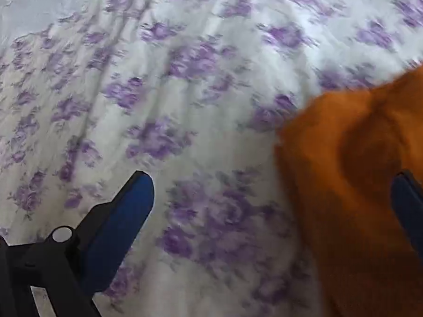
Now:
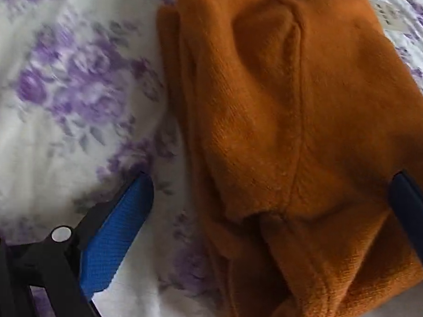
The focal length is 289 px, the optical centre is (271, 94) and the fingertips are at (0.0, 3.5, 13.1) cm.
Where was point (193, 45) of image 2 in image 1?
[312, 196]
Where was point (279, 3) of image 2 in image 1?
[381, 118]
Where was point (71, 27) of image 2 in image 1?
[200, 181]
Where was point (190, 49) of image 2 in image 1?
[307, 198]
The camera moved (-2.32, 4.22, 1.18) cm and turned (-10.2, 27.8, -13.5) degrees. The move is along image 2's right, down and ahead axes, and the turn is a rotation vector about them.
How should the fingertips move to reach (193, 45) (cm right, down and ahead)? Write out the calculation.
Same point in image 1: (312, 196)
Lens distortion: small
Corrected for the turn = (312, 196) rotated by (10.2, -27.8, 13.5) degrees = (150, 135)
Disparity in y = 135 - 45 = 90 px
Pixels from centre = 135 - 94 = 41 px
Depth = (focal length * move down - pixels from centre * move ahead) / disparity = (289 * 4.22 - 41 * 1.18) / 90 = (1219.58 - 48.38) / 90 = 1171.2 / 90 = 13.0 cm
Right of the camera = (x - centre x) * depth / focal length = (193 - 271) * 13.0 / 289 = -3.5 cm
Down from the camera = (y - centre y) * depth / focal length = (45 - 94) * 13.0 / 289 = -2.2 cm
From the fingertips = (right, down, depth) - fingertips = (-3.5, -2.2, 13.0) - (0.0, 3.5, 13.1) = (-3.5, -5.7, -0.1) cm
If I closed now, would that point be between the fingertips? no
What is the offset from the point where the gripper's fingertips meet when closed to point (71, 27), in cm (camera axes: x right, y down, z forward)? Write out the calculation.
Same point in image 1: (200, 181)
Lens distortion: too large to triangulate
Depth ≈ 12.6 cm
Right of the camera ≈ -10.8 cm
Down from the camera ≈ -3.6 cm
From the fingertips = (right, down, depth) - fingertips = (-10.8, -3.6, 12.6) - (0.0, 3.5, 13.1) = (-10.8, -7.1, -0.5) cm
If I closed now, would that point be between the fingertips? no
